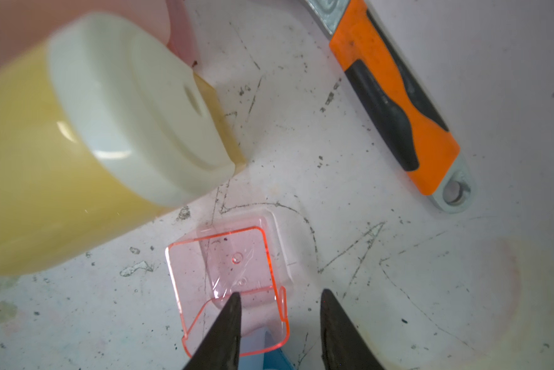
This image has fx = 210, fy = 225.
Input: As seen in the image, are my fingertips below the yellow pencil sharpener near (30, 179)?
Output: Yes.
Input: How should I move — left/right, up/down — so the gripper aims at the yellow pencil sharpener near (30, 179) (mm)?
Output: Left: 51 millimetres / up: 69 millimetres.
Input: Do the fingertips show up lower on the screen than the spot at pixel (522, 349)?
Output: No.
